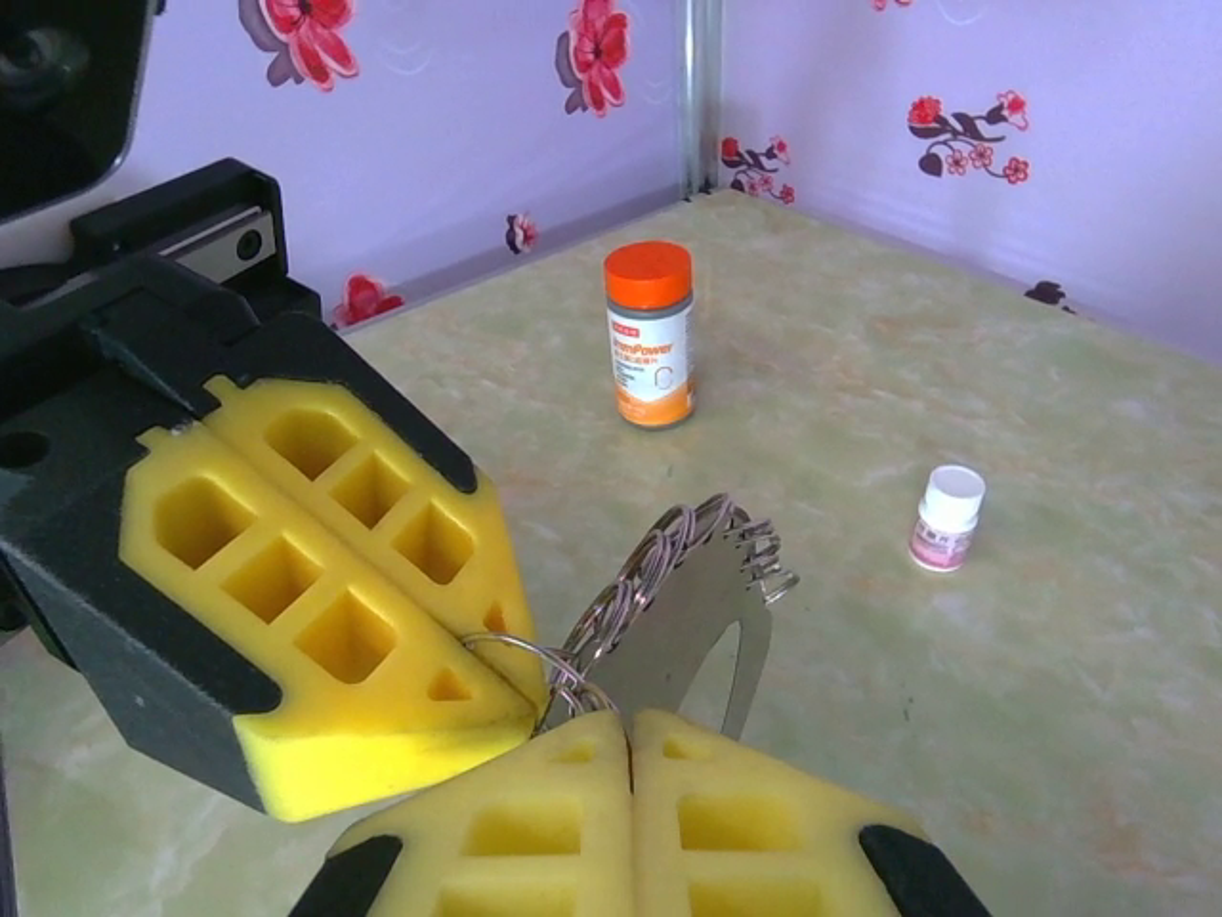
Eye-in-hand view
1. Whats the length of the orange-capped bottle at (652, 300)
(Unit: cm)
Roughly 11.6 cm
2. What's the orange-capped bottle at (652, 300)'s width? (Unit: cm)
Roughly 4.8 cm
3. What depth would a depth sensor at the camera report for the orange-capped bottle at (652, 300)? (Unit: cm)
Roughly 42.3 cm
